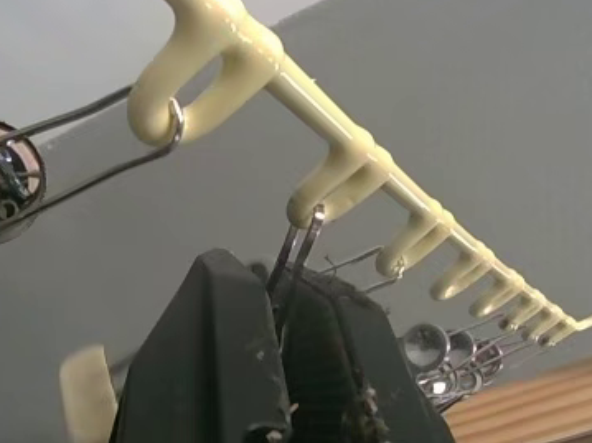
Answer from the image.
Query: How far into the scene is the spot at (389,376), counting from the camera? Reply in plain English.
Result: It's 0.072 meters away.
Query: Which of the two, the spot at (149,394) or the spot at (479,440), is further from the camera? Reply in plain English.
Result: I'd go with the spot at (479,440).
Query: I'm wondering how far the spot at (479,440) is from the spot at (389,376). Reply in plain English.
Result: approx 0.480 meters
Query: At what distance from the camera does the spot at (254,308) appear? Reply in plain English.
Result: Maybe 0.075 meters.
Query: What's the distance to the spot at (548,384) from the camera position? Reply in plain English.
Result: Close to 0.524 meters.
Query: Can you tell how far the spot at (256,381) is from the camera? Reply in plain English.
Result: Its depth is about 0.065 meters.
